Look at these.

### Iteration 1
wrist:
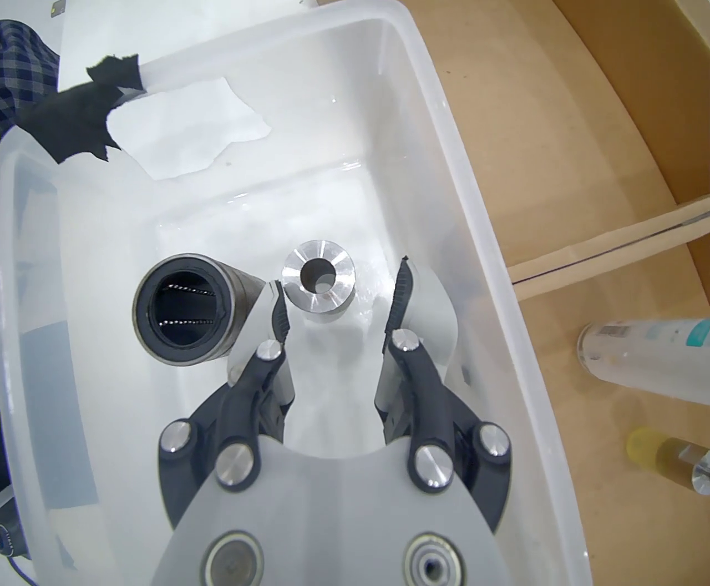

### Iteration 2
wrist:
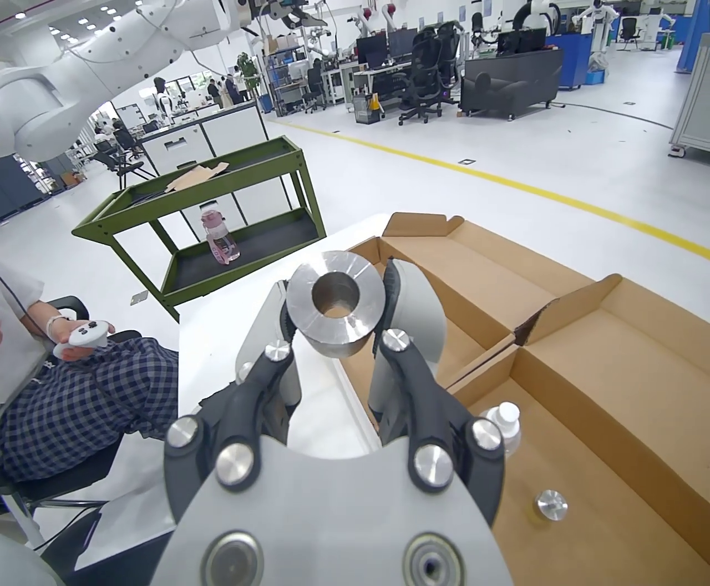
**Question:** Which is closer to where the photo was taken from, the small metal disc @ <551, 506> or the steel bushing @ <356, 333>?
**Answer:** From the camera's viewpoint, the closer of the small metal disc @ <551, 506> and the steel bushing @ <356, 333> is the steel bushing.


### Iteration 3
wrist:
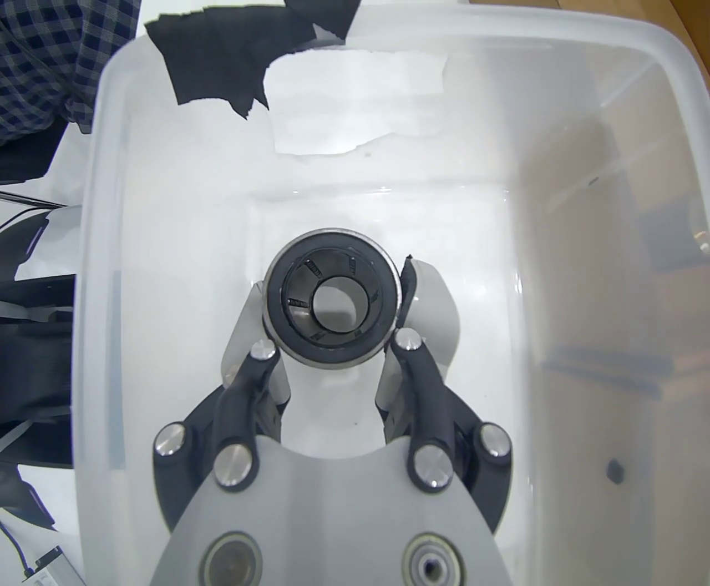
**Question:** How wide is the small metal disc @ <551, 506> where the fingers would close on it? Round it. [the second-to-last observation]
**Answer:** To grasp the small metal disc @ <551, 506>, the gripper must open about 0.03 meters.

